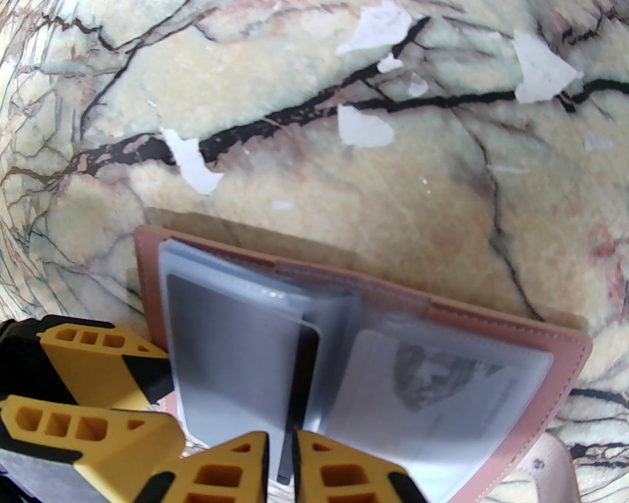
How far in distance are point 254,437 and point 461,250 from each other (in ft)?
0.241

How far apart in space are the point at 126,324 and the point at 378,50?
154 millimetres

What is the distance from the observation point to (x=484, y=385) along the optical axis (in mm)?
70

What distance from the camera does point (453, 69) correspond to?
6.4 cm

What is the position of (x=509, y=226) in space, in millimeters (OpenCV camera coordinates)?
(58, -7, 68)

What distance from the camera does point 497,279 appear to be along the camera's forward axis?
0.240 ft

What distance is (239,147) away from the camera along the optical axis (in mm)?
95

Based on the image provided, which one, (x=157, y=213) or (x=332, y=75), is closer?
(x=332, y=75)

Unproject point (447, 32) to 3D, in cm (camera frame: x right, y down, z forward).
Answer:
(4.2, -5.7, 6.1)

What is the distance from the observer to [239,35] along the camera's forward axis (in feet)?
0.279

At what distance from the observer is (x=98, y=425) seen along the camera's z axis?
0.080 metres

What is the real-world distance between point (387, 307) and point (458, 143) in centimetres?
4.6

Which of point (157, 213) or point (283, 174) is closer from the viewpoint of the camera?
point (283, 174)

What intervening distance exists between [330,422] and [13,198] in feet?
0.874

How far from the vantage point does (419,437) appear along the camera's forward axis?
0.081m

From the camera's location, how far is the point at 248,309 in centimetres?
9.1

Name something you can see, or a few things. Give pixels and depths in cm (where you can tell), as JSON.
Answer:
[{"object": "card holder", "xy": [564, 367]}, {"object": "pale printed card", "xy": [433, 388], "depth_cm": 7.6}, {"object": "dark credit card", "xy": [300, 374], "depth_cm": 8.9}]

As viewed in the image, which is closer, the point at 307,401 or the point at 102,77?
the point at 307,401
